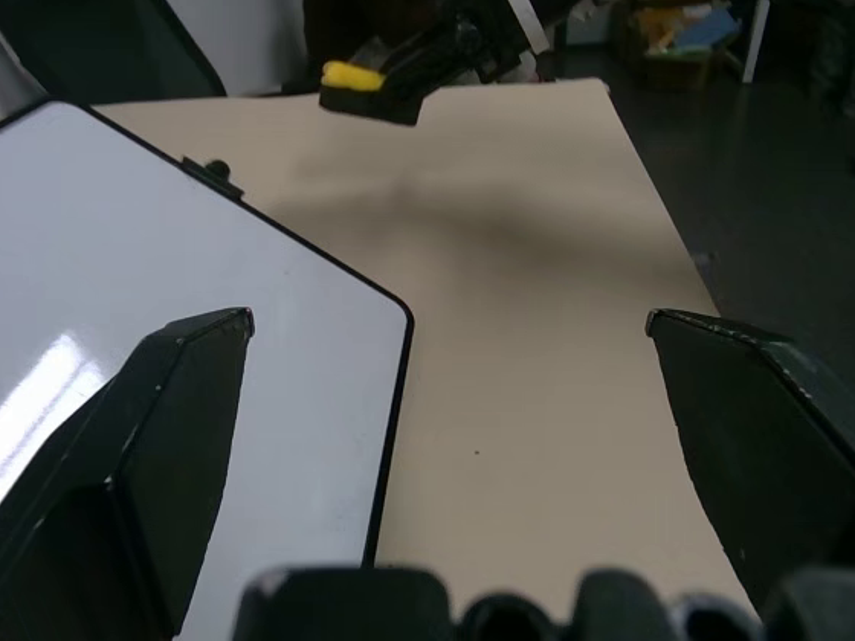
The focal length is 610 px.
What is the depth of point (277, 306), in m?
0.265
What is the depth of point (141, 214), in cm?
25.3
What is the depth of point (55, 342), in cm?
19.4
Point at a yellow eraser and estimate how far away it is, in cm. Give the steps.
Pixel: (339, 75)
Endpoints: (325, 72), (383, 81)
Span in the image = √((383 - 325)² + (81 - 72)²) = 59 px
Physical span ≈ 3.8 cm
Depth = focal length × physical span / span in the image = 610 × 3.8 / 59 = 39.3 cm
